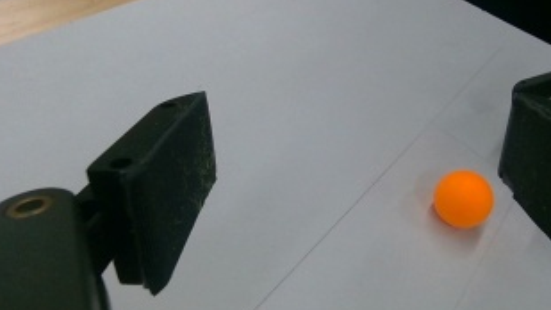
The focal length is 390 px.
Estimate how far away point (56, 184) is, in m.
0.244
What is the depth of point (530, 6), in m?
0.999
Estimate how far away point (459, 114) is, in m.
0.365
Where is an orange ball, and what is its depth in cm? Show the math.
Location: (462, 195)
Edges: (434, 199), (493, 199)
Size in pixels = 493 - 434 = 59 px
Real size: about 3.9 cm
Depth = focal length * real size / size in pixels = 390 * 3.9 / 59 = 25.8 cm
